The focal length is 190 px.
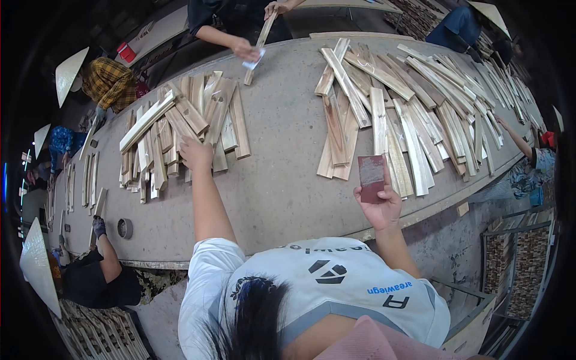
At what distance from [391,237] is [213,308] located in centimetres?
36.6

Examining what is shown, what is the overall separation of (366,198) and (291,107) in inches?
17.81

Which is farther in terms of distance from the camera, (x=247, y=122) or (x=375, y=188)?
(x=247, y=122)

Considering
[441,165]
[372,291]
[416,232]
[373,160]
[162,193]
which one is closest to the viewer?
[372,291]

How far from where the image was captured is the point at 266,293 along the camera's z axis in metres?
0.203

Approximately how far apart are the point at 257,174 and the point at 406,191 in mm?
495

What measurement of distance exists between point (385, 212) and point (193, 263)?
403 mm

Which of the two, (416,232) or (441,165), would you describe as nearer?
(441,165)

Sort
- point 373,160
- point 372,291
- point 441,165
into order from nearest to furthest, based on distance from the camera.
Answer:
point 372,291, point 373,160, point 441,165

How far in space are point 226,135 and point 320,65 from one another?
0.528 meters

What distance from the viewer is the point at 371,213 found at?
37.1cm

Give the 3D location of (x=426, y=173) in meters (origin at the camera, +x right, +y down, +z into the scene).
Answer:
(0.501, -0.022, 0.523)

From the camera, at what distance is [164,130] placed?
0.553m

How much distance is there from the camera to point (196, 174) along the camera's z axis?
41.7cm

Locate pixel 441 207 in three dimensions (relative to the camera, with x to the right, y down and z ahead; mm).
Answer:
(598, 108, 521)

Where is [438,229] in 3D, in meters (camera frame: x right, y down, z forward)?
(1.435, 0.471, 1.271)

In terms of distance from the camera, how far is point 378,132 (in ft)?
1.786

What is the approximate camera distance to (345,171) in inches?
22.17

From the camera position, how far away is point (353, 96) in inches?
23.36

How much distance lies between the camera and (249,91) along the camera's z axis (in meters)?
0.698

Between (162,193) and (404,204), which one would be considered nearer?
(404,204)

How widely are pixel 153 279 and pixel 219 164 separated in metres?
0.811

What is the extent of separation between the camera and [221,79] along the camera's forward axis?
2.118 feet
